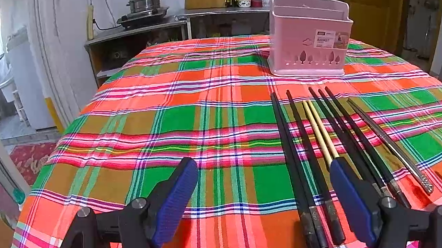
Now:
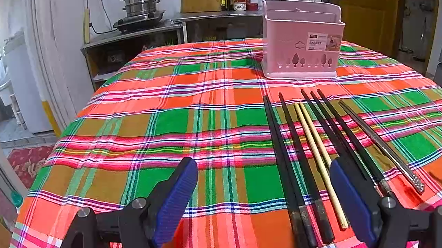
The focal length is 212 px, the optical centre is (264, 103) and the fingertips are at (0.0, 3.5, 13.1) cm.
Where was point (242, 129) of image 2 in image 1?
[250, 127]
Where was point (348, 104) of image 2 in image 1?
[356, 102]
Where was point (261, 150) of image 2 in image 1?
[270, 149]
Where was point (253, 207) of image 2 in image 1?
[262, 208]
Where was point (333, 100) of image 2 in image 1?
[341, 99]
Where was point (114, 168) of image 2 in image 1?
[118, 167]
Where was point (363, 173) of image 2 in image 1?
[372, 173]
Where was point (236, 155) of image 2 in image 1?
[245, 154]
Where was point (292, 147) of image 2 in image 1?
[301, 146]
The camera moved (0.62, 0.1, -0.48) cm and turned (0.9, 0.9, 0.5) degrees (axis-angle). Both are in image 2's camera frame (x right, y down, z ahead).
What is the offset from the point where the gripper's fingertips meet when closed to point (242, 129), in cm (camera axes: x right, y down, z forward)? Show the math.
Match in image 1: (250, 127)
Lens distortion: small
Without the rotation = (250, 127) rotated by (-0.9, -0.9, -0.5) degrees = (247, 131)
Parallax in x = 247 - 242 = 5 px, too small to triangulate
Depth by eye: about 25.3 cm
Right of the camera = (x - centre x) * depth / focal length = (242 - 264) * 25.3 / 212 = -2.6 cm
Down from the camera = (y - centre y) * depth / focal length = (129 - 103) * 25.3 / 212 = 3.1 cm
Offset = (right, down, depth) - fingertips = (-2.6, 3.1, 25.3) - (0.0, 3.5, 13.1) = (-2.6, -0.4, 12.2) cm
Between the fingers? no
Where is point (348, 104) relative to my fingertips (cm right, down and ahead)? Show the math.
Match in image 1: (356, 102)
Lens distortion: small
Without the rotation = (356, 102) rotated by (-0.9, -0.9, -0.5) degrees = (352, 105)
Parallax in x = 352 - 348 = 4 px, too small to triangulate
Depth by eye: about 30.5 cm
Right of the camera: about 12.8 cm
Down from the camera: about 0.1 cm
Offset = (right, down, depth) - fingertips = (12.8, 0.1, 30.5) - (0.0, 3.5, 13.1) = (12.8, -3.4, 17.4) cm
Between the fingers? no
